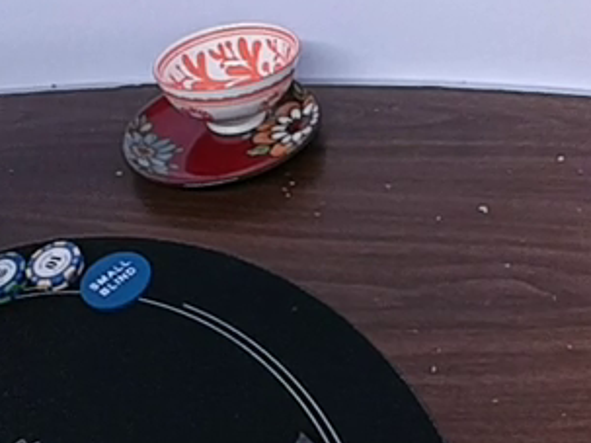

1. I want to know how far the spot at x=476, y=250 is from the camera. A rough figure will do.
From the lens, the spot at x=476, y=250 is about 0.40 meters away.
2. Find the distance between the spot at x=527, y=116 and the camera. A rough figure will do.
The z-distance from the camera to the spot at x=527, y=116 is 0.51 meters.
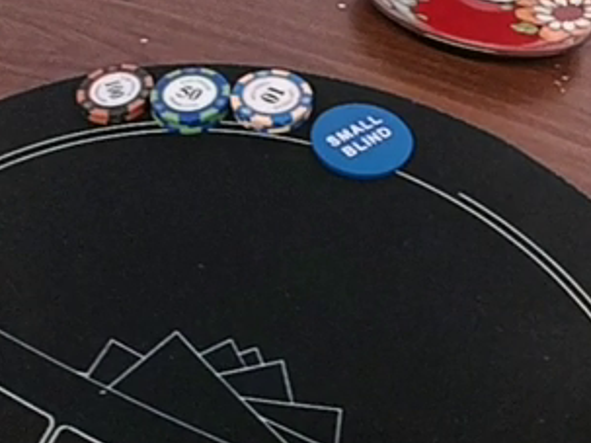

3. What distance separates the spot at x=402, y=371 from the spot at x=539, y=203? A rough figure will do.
The estimated distance from the spot at x=539, y=203 to the spot at x=402, y=371 is 0.11 meters.
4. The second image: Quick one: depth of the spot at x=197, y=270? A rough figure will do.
From where the picture was taken, the spot at x=197, y=270 is about 0.27 meters away.
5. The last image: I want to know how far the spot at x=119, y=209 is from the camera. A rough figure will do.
Seen from the camera, the spot at x=119, y=209 lies at a depth of 0.29 meters.
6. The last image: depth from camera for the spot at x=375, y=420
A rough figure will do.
The estimated depth of the spot at x=375, y=420 from the camera is 0.23 meters.
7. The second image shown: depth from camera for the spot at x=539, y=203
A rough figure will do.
From where the picture was taken, the spot at x=539, y=203 is about 0.30 meters away.
